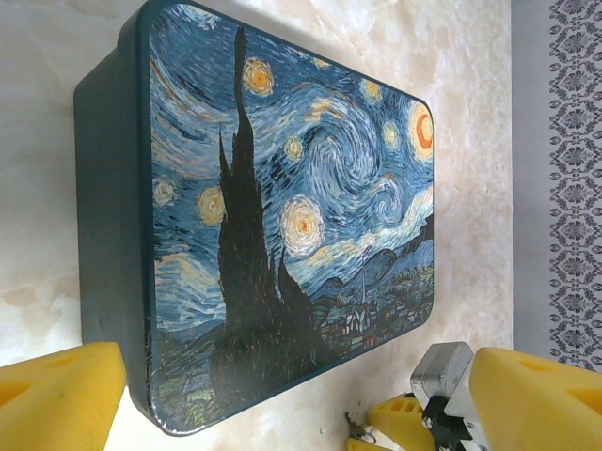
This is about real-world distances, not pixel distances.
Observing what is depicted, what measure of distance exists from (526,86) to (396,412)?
23.83 inches

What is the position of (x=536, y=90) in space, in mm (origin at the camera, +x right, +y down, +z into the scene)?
(409, -234, 619)

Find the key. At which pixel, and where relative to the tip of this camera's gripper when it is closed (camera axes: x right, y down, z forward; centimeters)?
(356,431), offset (4.8, 12.6, 19.7)

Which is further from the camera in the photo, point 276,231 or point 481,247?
point 481,247

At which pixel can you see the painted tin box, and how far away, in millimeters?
(281,216), 134 millimeters

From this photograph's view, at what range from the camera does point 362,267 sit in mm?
170

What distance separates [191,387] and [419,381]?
0.498ft

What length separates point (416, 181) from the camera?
205mm

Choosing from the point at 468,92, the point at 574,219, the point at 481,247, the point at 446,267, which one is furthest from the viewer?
the point at 574,219

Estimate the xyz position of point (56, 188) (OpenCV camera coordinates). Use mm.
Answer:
(-96, -16, 148)

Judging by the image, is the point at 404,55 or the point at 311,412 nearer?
the point at 311,412

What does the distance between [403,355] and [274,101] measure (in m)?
0.291

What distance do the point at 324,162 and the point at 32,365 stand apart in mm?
114

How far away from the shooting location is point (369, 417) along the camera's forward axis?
0.304 metres

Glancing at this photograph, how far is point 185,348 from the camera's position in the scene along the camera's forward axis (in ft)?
0.358

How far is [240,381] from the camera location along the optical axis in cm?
12.3

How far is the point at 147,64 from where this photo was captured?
0.098 metres

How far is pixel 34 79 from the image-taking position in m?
0.143

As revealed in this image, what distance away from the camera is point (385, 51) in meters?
0.318
